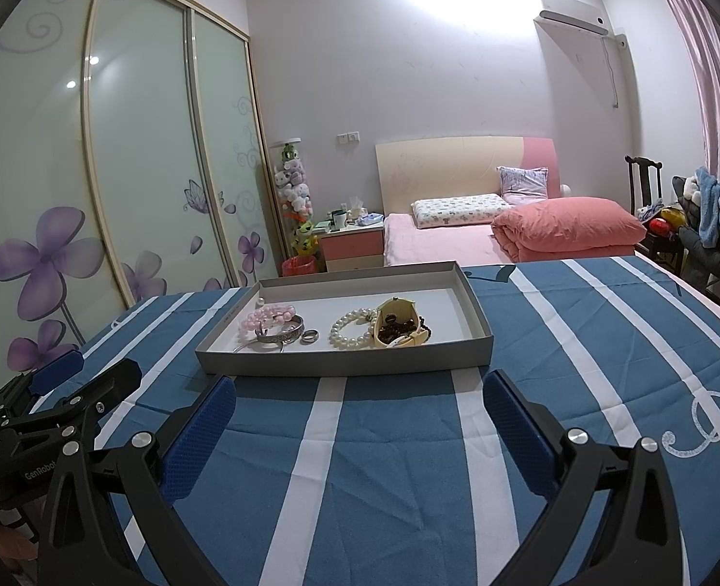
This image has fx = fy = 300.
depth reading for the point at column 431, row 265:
45 cm
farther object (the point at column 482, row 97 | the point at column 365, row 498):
the point at column 482, row 97
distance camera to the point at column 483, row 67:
171 cm
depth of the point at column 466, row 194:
210 cm
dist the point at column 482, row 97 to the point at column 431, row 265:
220 cm
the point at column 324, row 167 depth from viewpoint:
221 cm
